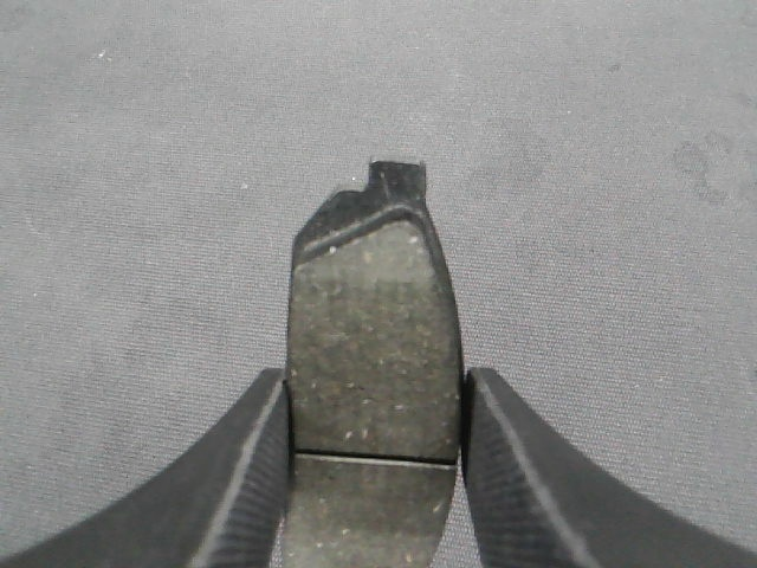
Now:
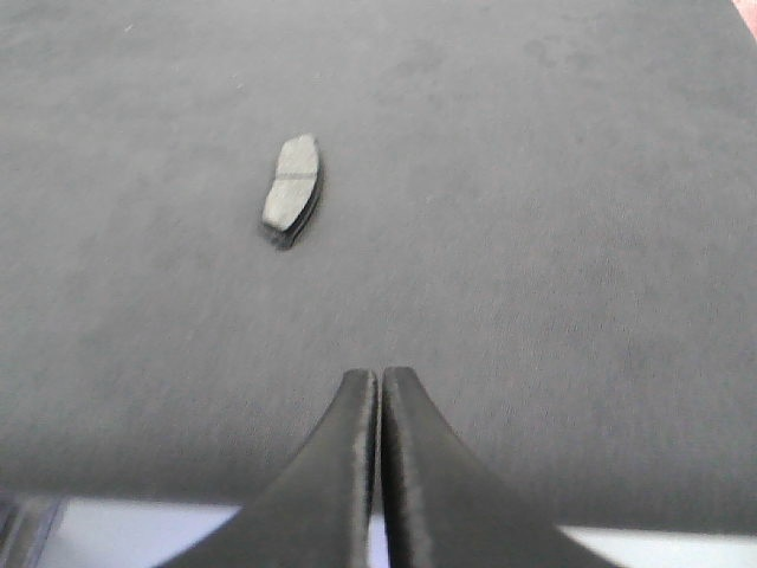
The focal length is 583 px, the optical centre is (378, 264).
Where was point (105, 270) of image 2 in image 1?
[36, 530]
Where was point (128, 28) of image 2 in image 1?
[103, 55]
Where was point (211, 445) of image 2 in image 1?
out of view
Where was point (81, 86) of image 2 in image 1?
[32, 161]
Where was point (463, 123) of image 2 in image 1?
[568, 308]
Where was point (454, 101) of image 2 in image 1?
[557, 257]
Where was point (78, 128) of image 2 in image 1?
[22, 241]
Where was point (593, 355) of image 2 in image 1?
out of view
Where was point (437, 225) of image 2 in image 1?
hidden
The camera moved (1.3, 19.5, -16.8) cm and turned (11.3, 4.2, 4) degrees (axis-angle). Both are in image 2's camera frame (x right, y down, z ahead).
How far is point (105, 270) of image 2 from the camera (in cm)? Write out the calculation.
Same point in image 1: (36, 530)
Lens distortion: small
Without the rotation = (36, 530) rotated by (-11.3, -4.2, -4) degrees = (-47, 735)
Shift in y = 735 - 270 = 465 px
Pixels from centre = 735 - 264 = 471 px
Depth = (focal length * move down - pixels from centre * move ahead) / shift = (583 * 19.5 - 471 * (-16.8)) / 465 = (11368.5 - (-7912.8)) / 465 = 19281.3 / 465 = 41.5 cm
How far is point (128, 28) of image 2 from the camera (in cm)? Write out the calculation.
Same point in image 1: (103, 55)
Lens distortion: small
Without the rotation = (103, 55) rotated by (-11.3, -4.2, -4) degrees = (53, 193)
Shift in y = 193 - 28 = 165 px
Pixels from centre = 193 - 264 = -71 px
Depth = (focal length * move down - pixels from centre * move ahead) / shift = (583 * 19.5 - (-71) * (-16.8)) / 165 = (11368.5 - 1192.8) / 165 = 10175.7 / 165 = 61.7 cm
